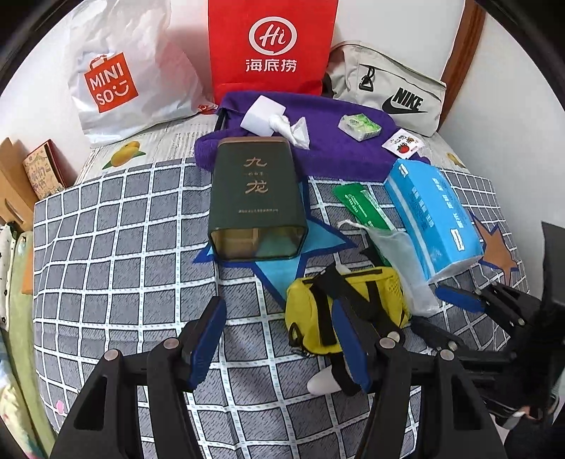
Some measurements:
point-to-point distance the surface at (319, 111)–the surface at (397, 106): 8 inches
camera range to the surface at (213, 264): 8 inches
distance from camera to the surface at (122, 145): 11 inches
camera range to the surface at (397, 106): 14 inches
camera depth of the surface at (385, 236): 9 inches
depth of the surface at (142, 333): 6 inches
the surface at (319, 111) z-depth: 14 inches
